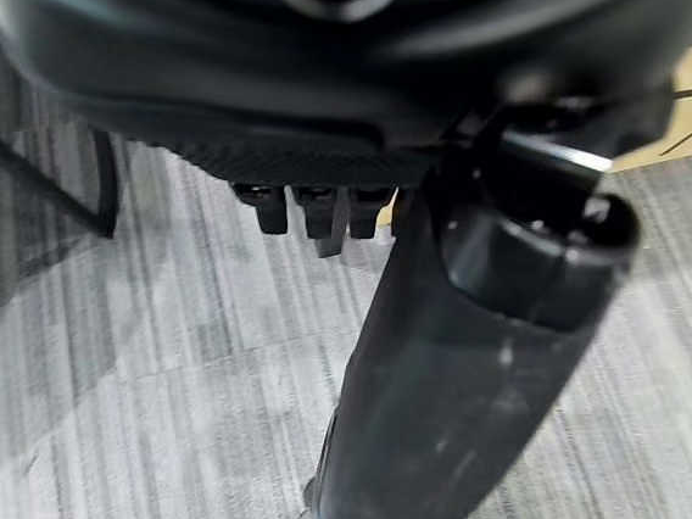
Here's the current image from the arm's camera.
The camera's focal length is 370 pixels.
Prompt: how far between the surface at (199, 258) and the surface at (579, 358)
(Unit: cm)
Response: Roughly 64.2 cm

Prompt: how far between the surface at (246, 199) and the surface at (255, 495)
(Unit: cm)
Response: Roughly 55.3 cm

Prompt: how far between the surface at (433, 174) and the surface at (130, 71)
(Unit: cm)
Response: Roughly 4.2 cm

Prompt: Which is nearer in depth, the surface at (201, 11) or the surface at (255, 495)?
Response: The surface at (201, 11)

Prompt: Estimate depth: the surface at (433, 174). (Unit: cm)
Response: Roughly 5.7 cm

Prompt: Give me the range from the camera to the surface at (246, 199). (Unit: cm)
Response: Roughly 12.2 cm

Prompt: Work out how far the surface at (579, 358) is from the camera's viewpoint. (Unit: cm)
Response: Roughly 5.2 cm

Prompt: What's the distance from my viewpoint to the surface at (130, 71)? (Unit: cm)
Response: Roughly 4.9 cm

